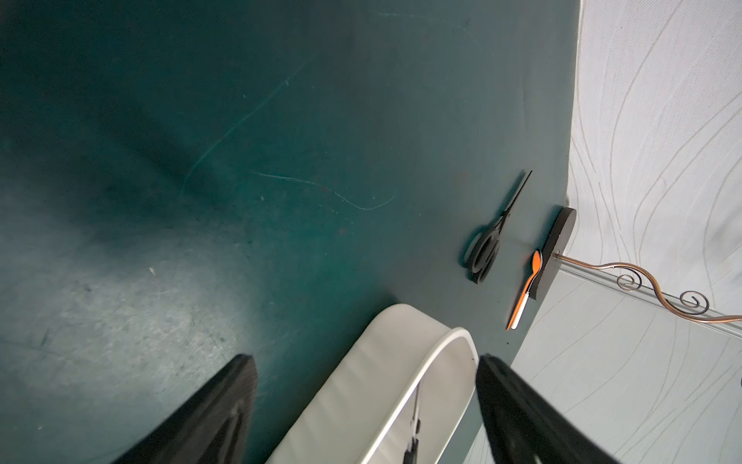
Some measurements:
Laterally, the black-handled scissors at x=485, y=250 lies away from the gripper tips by 6.1 in right.
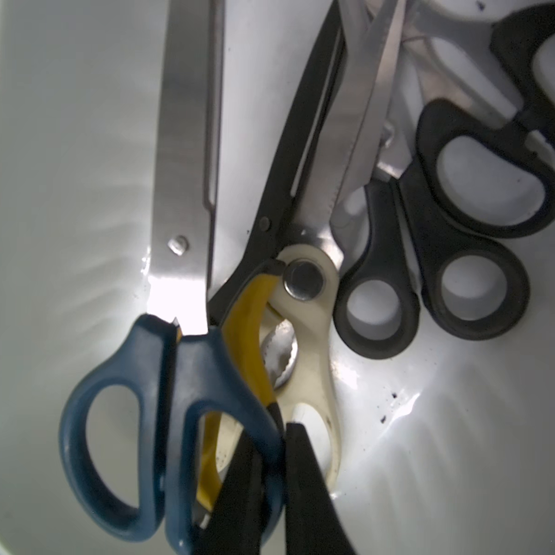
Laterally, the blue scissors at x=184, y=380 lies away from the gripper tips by 0.9 in left.
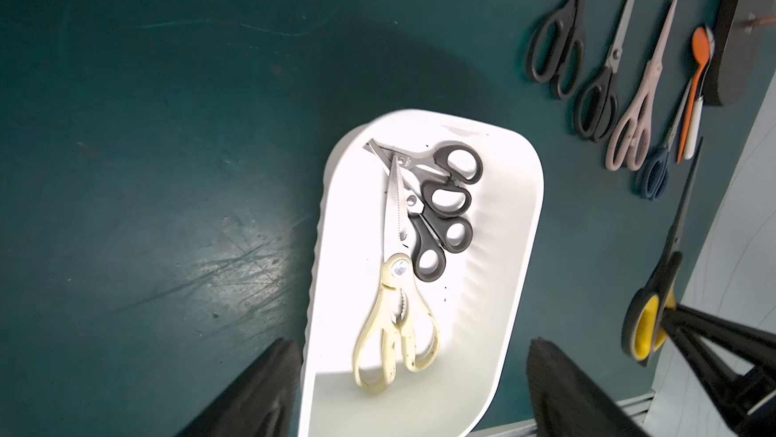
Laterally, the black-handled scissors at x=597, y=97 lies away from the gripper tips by 7.7 in right.
